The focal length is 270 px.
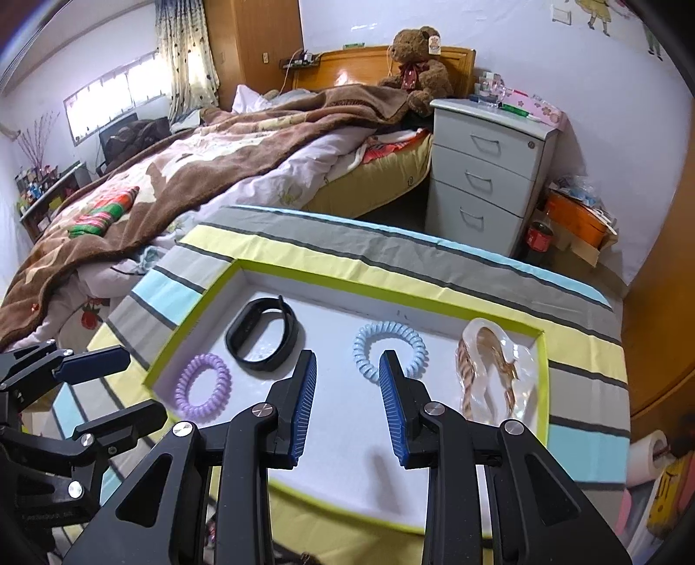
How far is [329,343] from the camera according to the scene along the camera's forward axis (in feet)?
0.682

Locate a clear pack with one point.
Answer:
(491, 369)

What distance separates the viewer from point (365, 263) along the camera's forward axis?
27.1 centimetres

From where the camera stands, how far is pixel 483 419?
125mm

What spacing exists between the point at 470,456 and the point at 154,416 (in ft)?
0.452

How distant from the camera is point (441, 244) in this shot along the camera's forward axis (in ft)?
0.926

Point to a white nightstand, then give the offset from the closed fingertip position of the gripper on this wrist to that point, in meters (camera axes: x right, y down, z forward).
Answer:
(486, 173), offset (0.461, -0.423, 0.597)

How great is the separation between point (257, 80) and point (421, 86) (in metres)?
1.401

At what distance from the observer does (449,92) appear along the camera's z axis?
2.680 ft

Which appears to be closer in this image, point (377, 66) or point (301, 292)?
point (301, 292)

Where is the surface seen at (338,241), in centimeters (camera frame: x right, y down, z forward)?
(-0.8, -5.7, 29.8)

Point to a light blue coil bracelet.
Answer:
[391, 327]

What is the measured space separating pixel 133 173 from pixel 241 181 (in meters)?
1.046

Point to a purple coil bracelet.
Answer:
[182, 391]

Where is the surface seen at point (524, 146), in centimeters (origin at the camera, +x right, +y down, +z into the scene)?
(52.5, -42.7, 57.1)

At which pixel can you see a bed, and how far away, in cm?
(173, 173), 68.9 cm

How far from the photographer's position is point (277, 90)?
1.585 meters

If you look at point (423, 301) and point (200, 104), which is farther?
point (200, 104)

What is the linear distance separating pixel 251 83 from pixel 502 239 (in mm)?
1960

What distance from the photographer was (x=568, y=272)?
794 millimetres

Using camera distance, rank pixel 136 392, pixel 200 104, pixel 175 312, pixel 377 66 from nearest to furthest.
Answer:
pixel 136 392
pixel 175 312
pixel 377 66
pixel 200 104

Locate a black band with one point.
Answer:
(260, 363)

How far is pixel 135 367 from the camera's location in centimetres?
19.8
